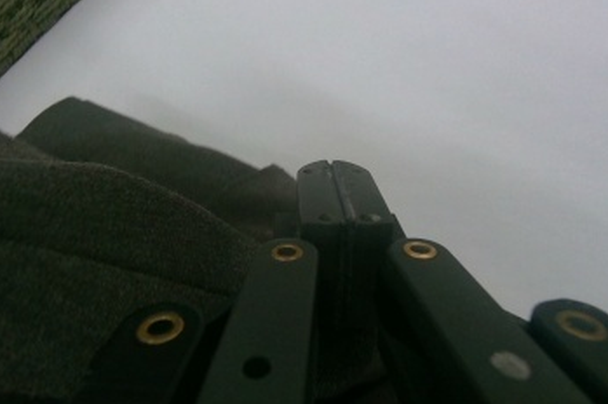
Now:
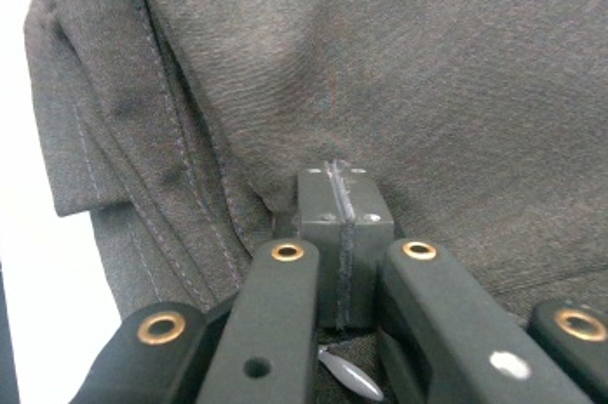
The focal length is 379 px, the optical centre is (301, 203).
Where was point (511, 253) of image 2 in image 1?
out of view
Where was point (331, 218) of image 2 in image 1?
moved
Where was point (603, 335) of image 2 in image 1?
on the gripper
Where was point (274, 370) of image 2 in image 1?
on the gripper
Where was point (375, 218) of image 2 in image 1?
moved
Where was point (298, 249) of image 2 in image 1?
moved
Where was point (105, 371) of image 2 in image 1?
on the gripper
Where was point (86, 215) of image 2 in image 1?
out of view
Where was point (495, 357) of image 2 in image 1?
on the gripper
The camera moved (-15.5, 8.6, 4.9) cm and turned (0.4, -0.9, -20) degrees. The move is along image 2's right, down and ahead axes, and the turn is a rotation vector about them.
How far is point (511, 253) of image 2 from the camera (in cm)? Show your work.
In image 1: out of view, so can't triangulate
Estimated depth ≈ 10.2 cm
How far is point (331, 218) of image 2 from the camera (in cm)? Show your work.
In image 1: it moved, so can't triangulate
Estimated depth ≈ 8.6 cm
